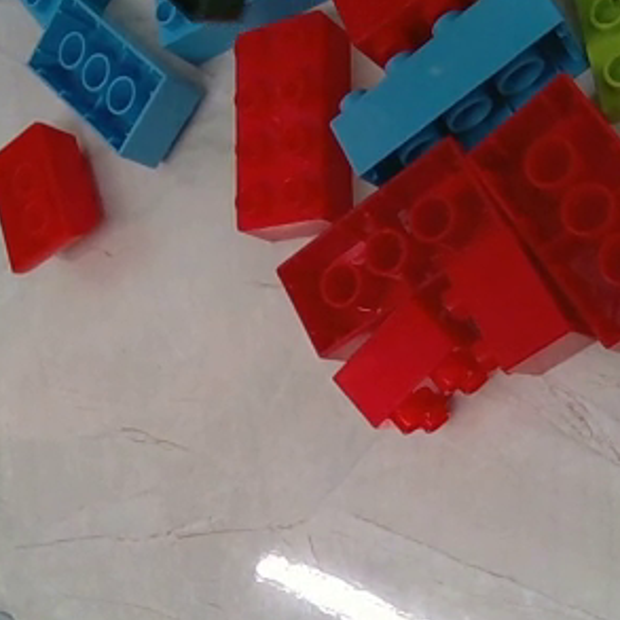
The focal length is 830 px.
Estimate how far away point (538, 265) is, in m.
0.21
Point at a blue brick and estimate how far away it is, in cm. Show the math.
Location: (491, 51)
Endpoints: (346, 154), (557, 9)
Apparent size = √((557 − 346)² + (154 − 9)²) = 256 px
True size ≈ 6.3 cm
Depth = focal length × true size ÷ apparent size = 830 × 6.3 ÷ 256 = 20.4 cm
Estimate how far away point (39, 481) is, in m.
0.33
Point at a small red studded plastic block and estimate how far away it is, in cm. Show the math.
Location: (45, 193)
Endpoints: (28, 127), (59, 248)
Apparent size = √((59 − 28)² + (248 − 127)²) = 125 px
True size ≈ 4.8 cm
Depth = focal length × true size ÷ apparent size = 830 × 4.8 ÷ 125 = 31.9 cm
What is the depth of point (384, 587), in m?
0.25
